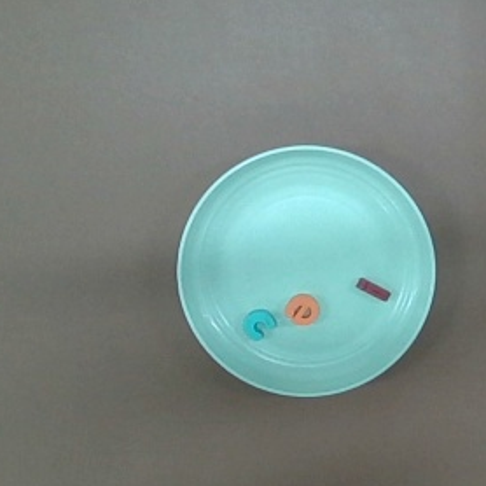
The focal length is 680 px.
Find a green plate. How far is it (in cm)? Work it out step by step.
Position in the image: (313, 221)
Endpoints: (193, 214), (420, 328)
Size in pixels = √((420 − 193)² + (328 − 214)²) = 254 px
Physical size ≈ 19.8 cm
Distance from the camera = focal length × physical size ÷ size in pixels = 680 × 19.8 ÷ 254 = 53.0 cm
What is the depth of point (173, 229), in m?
0.54
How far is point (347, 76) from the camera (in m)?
0.52
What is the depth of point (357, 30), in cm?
51.3
